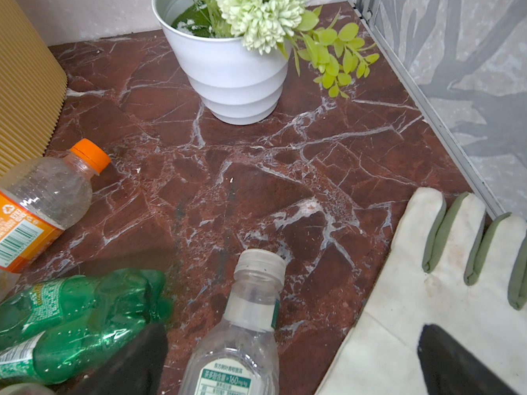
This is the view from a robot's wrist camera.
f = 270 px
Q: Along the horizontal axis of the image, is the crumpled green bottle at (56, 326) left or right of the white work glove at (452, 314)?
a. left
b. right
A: a
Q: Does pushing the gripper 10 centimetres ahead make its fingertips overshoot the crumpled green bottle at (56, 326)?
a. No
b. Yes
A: b
